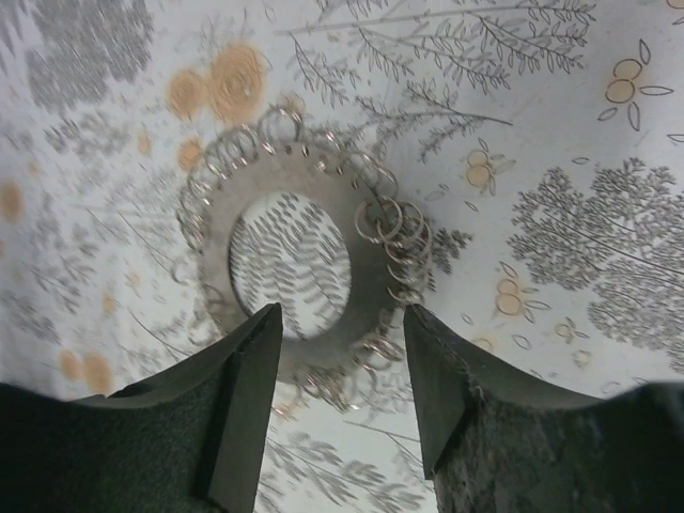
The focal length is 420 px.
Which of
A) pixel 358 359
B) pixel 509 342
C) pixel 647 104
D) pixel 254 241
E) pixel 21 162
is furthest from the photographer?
pixel 21 162

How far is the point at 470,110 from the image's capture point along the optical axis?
18.7cm

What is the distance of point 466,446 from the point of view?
0.245 feet

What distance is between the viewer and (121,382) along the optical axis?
332 millimetres

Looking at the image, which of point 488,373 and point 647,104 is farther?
point 647,104

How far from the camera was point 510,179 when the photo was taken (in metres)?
0.183

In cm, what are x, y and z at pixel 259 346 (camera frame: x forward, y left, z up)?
(10.9, 2.3, -2.2)

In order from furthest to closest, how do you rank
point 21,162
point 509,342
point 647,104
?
point 21,162 → point 509,342 → point 647,104

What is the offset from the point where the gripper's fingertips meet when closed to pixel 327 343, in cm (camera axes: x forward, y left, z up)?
(8.7, 1.0, -2.8)

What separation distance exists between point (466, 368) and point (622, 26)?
0.155 meters

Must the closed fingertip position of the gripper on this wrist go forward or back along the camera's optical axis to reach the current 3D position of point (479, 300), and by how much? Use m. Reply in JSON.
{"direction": "forward", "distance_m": 0.046}

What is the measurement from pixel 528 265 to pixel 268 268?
143 mm

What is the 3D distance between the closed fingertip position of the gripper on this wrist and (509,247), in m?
0.086

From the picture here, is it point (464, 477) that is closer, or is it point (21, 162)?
point (464, 477)

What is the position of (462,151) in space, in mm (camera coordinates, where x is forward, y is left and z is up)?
(191, -53, 50)

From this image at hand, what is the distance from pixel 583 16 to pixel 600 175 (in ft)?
0.207

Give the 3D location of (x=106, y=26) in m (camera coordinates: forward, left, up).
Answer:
(0.293, 0.170, 0.167)

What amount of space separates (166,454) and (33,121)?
15.86 inches

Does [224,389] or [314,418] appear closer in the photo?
[224,389]

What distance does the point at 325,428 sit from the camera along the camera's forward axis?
0.802 feet

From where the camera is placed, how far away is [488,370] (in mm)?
88

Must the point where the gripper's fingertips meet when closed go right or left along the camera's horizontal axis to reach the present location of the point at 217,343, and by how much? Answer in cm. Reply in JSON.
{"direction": "left", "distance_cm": 3.2}

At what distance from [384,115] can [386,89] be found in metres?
0.013

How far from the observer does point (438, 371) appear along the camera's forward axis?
96 millimetres

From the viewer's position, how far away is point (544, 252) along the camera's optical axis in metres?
0.180

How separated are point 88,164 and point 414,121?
0.856 feet

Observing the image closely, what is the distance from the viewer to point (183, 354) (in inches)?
11.57
